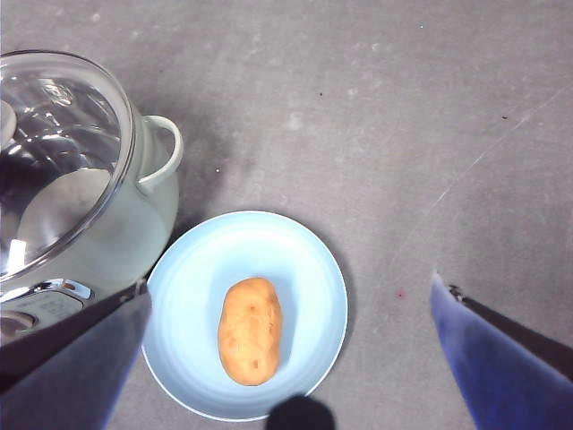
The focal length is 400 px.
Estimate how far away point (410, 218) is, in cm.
44.4
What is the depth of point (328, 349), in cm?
37.9
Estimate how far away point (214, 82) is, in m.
0.544
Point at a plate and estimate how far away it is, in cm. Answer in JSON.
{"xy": [235, 246], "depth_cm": 43.5}
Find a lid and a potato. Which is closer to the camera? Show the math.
Lid: at (66, 143), depth ≈ 45.9 cm
Potato: at (252, 317), depth ≈ 35.3 cm
Compare the depths: 35.3 < 45.9
Answer: potato
